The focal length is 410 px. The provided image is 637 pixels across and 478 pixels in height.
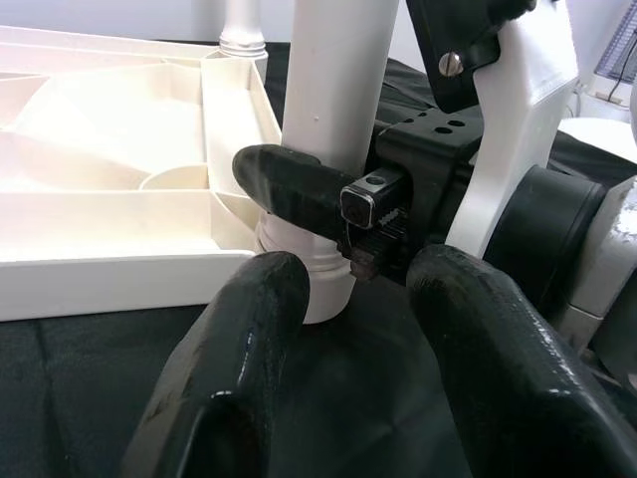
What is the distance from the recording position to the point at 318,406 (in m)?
0.164

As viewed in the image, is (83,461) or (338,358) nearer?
(83,461)

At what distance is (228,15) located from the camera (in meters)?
0.360

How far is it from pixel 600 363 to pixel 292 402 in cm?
10.8

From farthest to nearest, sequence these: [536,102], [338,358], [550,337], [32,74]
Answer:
1. [32,74]
2. [338,358]
3. [536,102]
4. [550,337]

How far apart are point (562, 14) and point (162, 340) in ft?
0.572

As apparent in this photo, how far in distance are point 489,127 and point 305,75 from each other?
0.200 ft

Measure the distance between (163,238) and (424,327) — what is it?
147 mm

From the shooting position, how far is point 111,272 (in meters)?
0.161

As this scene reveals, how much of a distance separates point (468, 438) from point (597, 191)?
73 millimetres

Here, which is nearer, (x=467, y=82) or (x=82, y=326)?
(x=467, y=82)

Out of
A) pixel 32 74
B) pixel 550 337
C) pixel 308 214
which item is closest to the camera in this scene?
pixel 550 337

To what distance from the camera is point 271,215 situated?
0.162 metres

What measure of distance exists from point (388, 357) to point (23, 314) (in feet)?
0.509

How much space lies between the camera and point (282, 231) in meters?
0.160

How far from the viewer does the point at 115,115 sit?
11.75 inches

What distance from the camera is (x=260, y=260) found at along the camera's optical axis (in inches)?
3.75

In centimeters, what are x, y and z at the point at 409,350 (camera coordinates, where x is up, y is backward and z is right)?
(-5.2, -19.2, 4.1)

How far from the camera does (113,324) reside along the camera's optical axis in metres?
0.173

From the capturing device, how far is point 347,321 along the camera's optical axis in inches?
7.93

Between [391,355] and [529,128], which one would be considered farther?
[391,355]

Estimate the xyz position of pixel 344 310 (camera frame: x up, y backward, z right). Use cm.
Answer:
(-3.6, -20.7, 1.2)

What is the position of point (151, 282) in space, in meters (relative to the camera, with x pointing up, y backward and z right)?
(-0.018, -0.170, -0.071)
